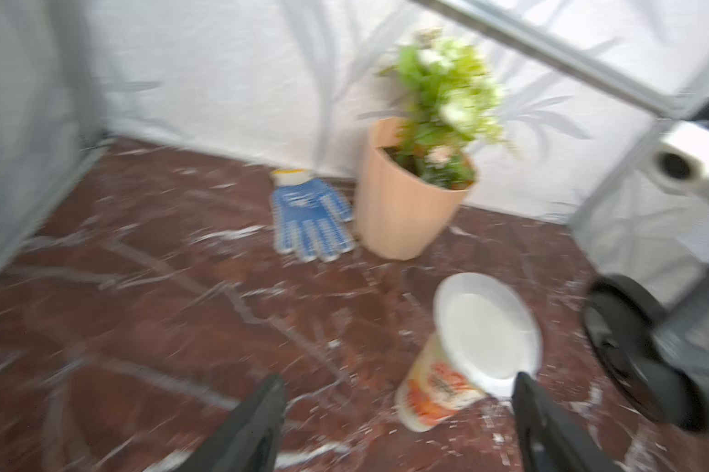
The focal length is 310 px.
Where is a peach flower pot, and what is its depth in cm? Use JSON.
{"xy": [404, 209], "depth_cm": 47.4}
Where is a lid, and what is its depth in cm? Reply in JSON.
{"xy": [486, 325], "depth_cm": 31.2}
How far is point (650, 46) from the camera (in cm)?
67.9
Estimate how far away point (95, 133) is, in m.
0.543
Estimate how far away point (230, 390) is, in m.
0.340
